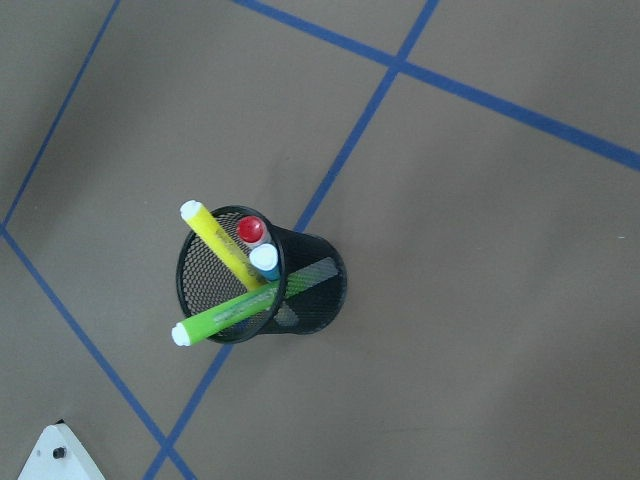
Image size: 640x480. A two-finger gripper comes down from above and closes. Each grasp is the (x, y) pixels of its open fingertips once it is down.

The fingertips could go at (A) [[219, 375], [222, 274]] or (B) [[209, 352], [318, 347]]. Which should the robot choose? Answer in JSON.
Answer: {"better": "A", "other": "slips"}

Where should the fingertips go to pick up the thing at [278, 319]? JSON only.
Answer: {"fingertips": [[193, 305], [292, 225]]}

